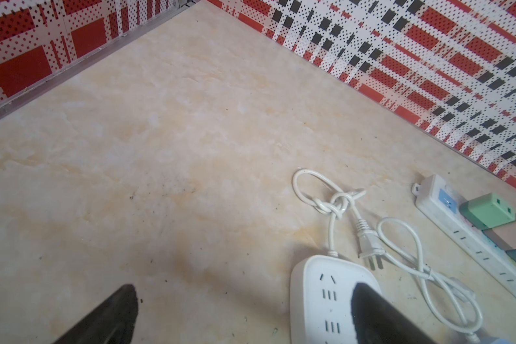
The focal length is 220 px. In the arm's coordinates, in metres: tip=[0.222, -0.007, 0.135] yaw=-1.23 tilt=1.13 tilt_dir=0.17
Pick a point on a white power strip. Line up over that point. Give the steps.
White power strip: at (438, 199)
Going straight down, the gripper lands at: (193, 320)
Offset right in the image ~ 0.377 m
Offset up in the image ~ 0.166 m
Image right, in the arm's axes = (cos(yaw), sin(yaw)) = (cos(-1.23), sin(-1.23)) = (0.334, -0.942)
Image up, in the arm's axes = (-sin(yaw), cos(yaw)) = (0.942, 0.334)
Move = offset right * image right + offset up * image up = 0.377 * (0.334, -0.942) + 0.166 * (0.942, 0.334) = (0.282, -0.300) m
Target = tip + move = (0.222, -0.007) + (0.282, -0.300) = (0.504, -0.307) m
Distance to move = sqrt(0.282**2 + (-0.300)**2) = 0.412 m
Already lined up (within 0.02 m)? 0.412 >= 0.02, so no
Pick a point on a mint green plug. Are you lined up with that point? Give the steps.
Mint green plug: at (488, 211)
Going straight down, the gripper lands at: (193, 320)
Offset right in the image ~ 0.422 m
Offset up in the image ~ 0.138 m
Image right, in the arm's axes = (cos(yaw), sin(yaw)) = (cos(-1.23), sin(-1.23)) = (0.334, -0.942)
Image up, in the arm's axes = (-sin(yaw), cos(yaw)) = (0.942, 0.334)
Move = offset right * image right + offset up * image up = 0.422 * (0.334, -0.942) + 0.138 * (0.942, 0.334) = (0.271, -0.351) m
Target = tip + move = (0.222, -0.007) + (0.271, -0.351) = (0.493, -0.358) m
Distance to move = sqrt(0.271**2 + (-0.351)**2) = 0.443 m
Lined up (within 0.02 m)? 0.443 >= 0.02, so no
